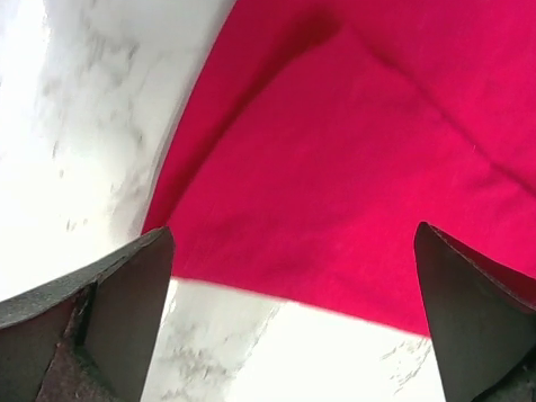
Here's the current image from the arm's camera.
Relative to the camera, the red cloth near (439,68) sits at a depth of 195 mm.
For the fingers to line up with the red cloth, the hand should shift 65 mm to the right.
